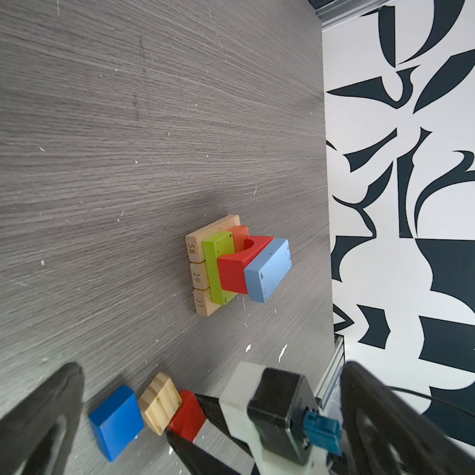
> From the wrist camera, does the light blue block show up left or right of the gripper?
right
> Which way, and how far, should the hand shift sideways to be centered on the partly built wood block tower? [mm]
25mm right
> how much further forward from the gripper tips to the partly built wood block tower
[mm]
128mm
